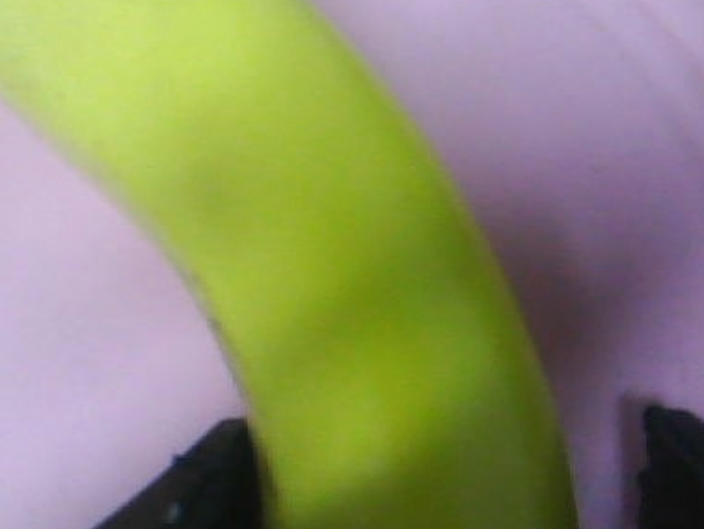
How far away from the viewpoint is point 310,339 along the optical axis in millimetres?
100

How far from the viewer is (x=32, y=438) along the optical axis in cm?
14.5

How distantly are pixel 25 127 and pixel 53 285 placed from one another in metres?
0.028

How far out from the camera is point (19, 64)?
11.5 cm

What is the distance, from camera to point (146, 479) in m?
0.140

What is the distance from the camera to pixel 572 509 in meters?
0.106

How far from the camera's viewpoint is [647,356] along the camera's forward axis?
130 millimetres

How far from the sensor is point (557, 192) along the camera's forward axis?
0.456 feet

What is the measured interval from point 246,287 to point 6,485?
0.206 ft

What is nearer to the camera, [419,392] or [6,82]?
[419,392]

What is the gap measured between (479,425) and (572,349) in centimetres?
3.9

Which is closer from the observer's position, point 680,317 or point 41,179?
point 680,317

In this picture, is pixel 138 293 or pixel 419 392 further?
pixel 138 293

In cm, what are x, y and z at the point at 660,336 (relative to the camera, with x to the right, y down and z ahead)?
(4.5, 1.0, 13.0)

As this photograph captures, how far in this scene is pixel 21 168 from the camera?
0.515 feet

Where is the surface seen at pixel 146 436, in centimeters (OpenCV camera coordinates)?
(-3.0, 2.6, 14.2)

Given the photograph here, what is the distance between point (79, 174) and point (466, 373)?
84 mm

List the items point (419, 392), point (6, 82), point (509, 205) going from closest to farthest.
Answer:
point (419, 392)
point (6, 82)
point (509, 205)

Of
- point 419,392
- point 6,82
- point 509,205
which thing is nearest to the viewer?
point 419,392

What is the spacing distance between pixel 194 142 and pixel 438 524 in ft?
0.163

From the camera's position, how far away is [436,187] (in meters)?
0.109

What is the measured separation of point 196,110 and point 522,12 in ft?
0.210

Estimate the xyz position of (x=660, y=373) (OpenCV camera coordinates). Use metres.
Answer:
(0.044, 0.016, 0.129)
